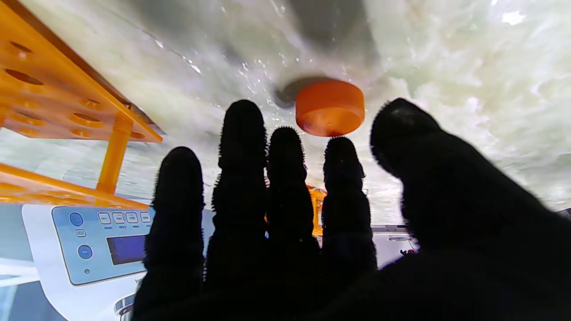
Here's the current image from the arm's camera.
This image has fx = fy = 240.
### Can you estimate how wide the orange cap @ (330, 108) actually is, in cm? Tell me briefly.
The real width of the orange cap @ (330, 108) is roughly 3.2 centimeters.

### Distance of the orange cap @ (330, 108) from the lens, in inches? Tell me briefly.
The range from the camera to the orange cap @ (330, 108) is 4.3 inches.

